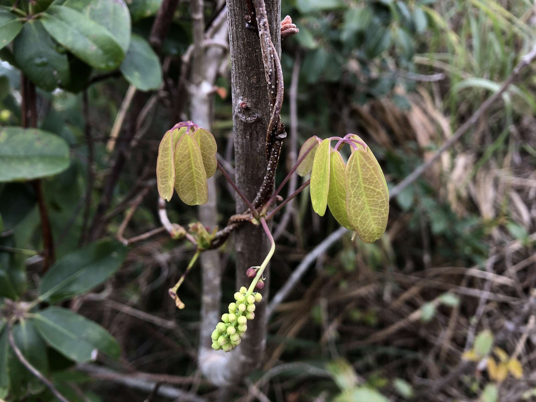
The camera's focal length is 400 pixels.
The green leaflet at [366, 195] and the thin brown stem at [289, 176] sit about 34 mm from each other.
The spot at pixel [99, 39] and the flower bud cluster at [235, 321] sit about 173 mm from each other.
The spot at pixel [225, 341] and the spot at pixel [210, 243] sit about 54 mm from each other.
The distance from the camera to the thin brown stem at [289, 176] comes out to 160 mm.
Of the green leaflet at [366, 195] and the spot at pixel [210, 243], nearest the camera position is the green leaflet at [366, 195].
